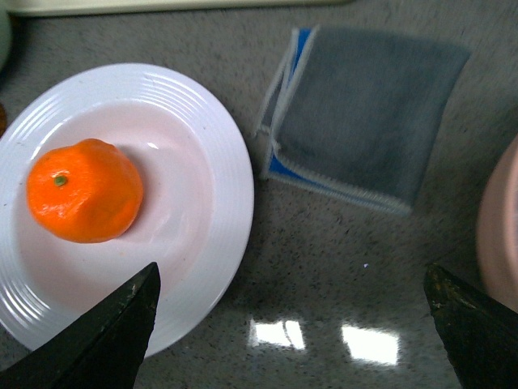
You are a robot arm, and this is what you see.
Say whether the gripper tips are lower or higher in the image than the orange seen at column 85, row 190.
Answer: In the image, the gripper tips appear lower than the orange seen at column 85, row 190.
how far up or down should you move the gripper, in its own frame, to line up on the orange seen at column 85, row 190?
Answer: Go 1 in down.
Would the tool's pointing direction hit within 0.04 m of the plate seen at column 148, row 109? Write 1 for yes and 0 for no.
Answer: 0
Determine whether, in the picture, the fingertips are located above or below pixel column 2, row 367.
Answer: In the picture, the fingertips are above pixel column 2, row 367.
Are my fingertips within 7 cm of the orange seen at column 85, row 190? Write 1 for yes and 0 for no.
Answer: 0
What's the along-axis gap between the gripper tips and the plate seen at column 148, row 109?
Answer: 7 in or so.
